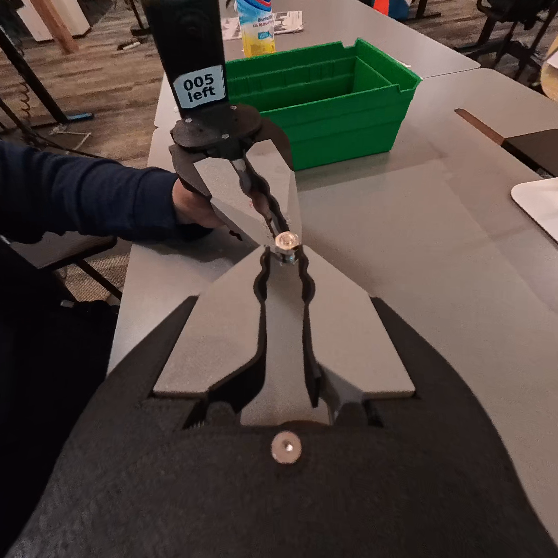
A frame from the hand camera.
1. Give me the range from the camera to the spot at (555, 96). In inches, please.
10.0 inches
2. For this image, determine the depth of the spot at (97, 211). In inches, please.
12.8 inches
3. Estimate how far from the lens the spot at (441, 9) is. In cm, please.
330.7 centimeters
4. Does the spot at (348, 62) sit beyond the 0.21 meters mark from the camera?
yes
